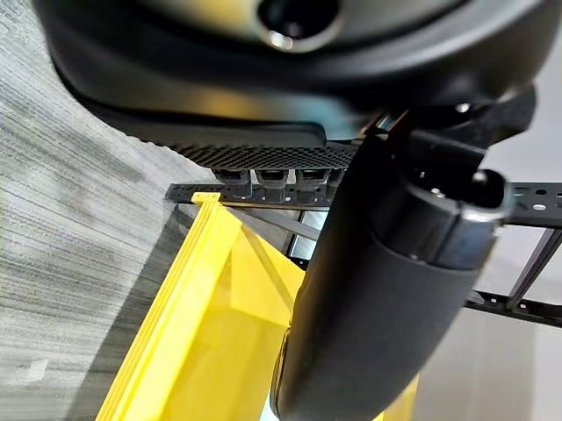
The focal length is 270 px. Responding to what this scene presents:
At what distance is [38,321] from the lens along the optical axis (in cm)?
49.9

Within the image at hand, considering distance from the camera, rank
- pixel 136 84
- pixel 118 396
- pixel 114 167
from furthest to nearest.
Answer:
pixel 114 167
pixel 118 396
pixel 136 84

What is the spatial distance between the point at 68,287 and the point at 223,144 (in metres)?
0.655

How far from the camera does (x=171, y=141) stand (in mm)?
68

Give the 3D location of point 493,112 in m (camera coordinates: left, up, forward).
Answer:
(-0.042, 0.023, 0.055)

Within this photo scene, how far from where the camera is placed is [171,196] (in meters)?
0.648

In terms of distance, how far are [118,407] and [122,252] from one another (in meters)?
0.311

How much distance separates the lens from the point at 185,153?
89 millimetres

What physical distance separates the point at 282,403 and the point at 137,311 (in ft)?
2.297

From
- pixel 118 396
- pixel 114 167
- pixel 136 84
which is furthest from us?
pixel 114 167

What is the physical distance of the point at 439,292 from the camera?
0.055 metres

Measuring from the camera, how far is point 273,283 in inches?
28.59

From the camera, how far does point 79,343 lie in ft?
1.828

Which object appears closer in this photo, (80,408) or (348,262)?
(348,262)

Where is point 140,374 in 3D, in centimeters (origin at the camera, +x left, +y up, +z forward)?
(26.5, -26.5, 45.5)

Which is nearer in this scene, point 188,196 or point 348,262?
point 348,262

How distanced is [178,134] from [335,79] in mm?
39

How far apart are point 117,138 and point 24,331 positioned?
41.4 cm

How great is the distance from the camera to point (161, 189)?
659mm

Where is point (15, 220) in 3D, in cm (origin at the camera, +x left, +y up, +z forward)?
(49.2, 0.2, 46.0)

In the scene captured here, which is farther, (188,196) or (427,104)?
(188,196)

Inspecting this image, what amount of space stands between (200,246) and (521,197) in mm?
520

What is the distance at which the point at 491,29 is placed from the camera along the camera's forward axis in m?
0.039
